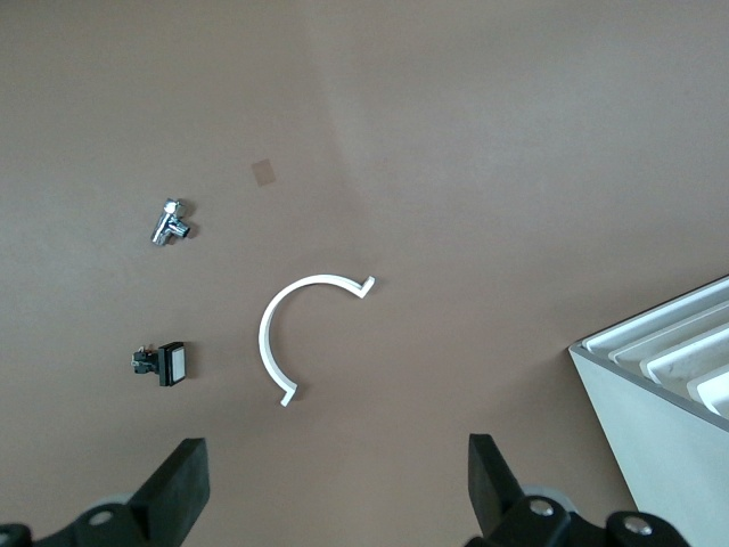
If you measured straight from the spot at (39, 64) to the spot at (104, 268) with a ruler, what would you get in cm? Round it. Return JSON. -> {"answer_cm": 26}
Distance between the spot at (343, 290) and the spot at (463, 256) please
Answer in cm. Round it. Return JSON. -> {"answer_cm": 16}
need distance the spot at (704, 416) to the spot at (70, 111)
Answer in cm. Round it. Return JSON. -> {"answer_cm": 73}
